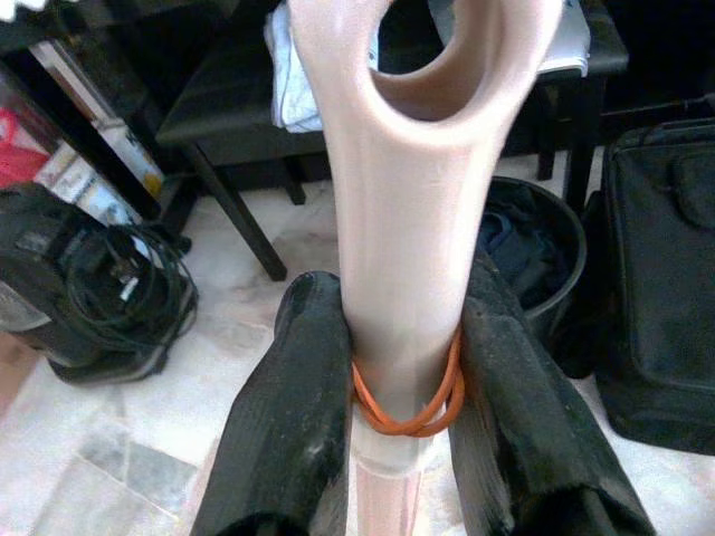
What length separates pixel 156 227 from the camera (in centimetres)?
112.0

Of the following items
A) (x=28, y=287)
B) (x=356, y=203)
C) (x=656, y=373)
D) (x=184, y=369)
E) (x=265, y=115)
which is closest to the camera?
(x=356, y=203)

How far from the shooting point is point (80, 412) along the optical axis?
101.6 centimetres

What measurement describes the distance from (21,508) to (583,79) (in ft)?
4.145

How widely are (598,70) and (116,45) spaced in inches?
41.44

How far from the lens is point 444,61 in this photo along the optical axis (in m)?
0.066

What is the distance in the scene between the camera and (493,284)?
0.079 meters

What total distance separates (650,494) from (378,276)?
31.78 inches

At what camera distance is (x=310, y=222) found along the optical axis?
1185 mm

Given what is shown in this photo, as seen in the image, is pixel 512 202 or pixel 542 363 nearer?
pixel 542 363

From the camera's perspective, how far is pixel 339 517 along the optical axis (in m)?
0.063

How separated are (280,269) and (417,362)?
1.008m

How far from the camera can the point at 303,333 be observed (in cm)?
7.0

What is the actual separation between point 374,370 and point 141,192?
1.198 meters

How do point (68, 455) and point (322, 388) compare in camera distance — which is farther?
point (68, 455)

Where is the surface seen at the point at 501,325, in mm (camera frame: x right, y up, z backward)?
(21, -9, -69)

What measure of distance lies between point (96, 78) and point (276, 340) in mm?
1346

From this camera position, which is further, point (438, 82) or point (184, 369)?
point (184, 369)

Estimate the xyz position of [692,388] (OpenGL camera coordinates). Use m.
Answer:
(0.380, -0.138, -0.514)

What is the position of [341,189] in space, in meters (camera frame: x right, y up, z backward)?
(-0.003, 0.011, -0.062)

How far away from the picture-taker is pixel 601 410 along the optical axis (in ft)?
2.398

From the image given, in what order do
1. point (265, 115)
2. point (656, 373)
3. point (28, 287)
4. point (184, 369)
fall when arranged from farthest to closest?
point (184, 369)
point (28, 287)
point (265, 115)
point (656, 373)

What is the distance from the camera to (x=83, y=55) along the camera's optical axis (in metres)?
1.096
